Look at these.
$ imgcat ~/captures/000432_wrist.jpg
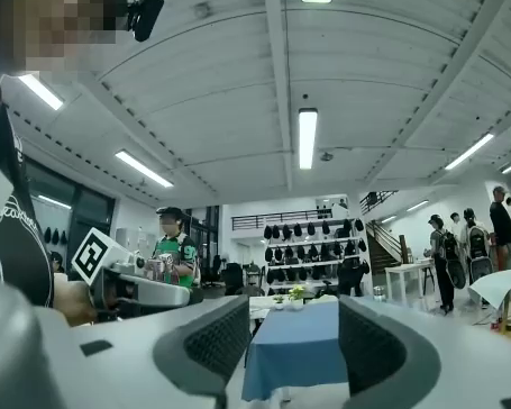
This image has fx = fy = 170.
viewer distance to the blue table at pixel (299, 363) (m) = 0.48
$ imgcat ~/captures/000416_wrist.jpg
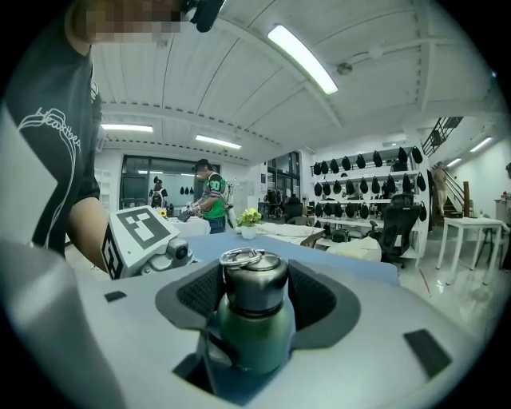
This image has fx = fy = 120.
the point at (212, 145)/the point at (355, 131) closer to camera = point at (355, 131)
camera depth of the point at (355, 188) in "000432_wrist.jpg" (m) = 3.65
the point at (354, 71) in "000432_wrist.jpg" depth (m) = 1.35
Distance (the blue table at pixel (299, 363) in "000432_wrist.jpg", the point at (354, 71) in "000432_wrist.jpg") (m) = 2.39
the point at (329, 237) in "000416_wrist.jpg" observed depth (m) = 2.27
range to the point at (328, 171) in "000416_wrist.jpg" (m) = 2.19
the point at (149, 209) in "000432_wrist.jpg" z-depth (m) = 4.55
